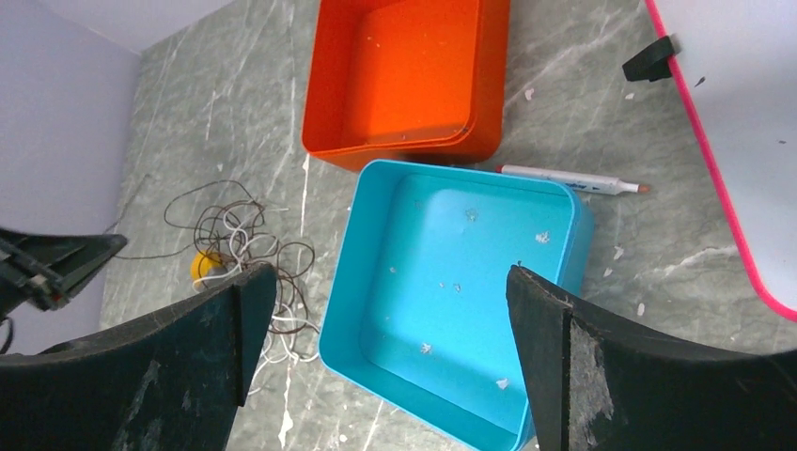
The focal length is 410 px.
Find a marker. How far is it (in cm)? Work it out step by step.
Position in the image: (585, 182)
Opposite edges: (498, 172), (650, 190)
Size in pixels = √((650 - 498)² + (190 - 172)²) = 153 px
True size ≈ 10.8 cm
Depth = focal length · true size / size in pixels = 410 · 10.8 / 153 = 28.9 cm
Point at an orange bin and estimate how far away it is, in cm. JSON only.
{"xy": [405, 103], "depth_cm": 40.8}
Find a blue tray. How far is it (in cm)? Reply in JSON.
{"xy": [446, 223], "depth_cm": 36.3}
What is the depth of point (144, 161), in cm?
71.7
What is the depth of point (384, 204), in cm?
39.1
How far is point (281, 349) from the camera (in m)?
0.457
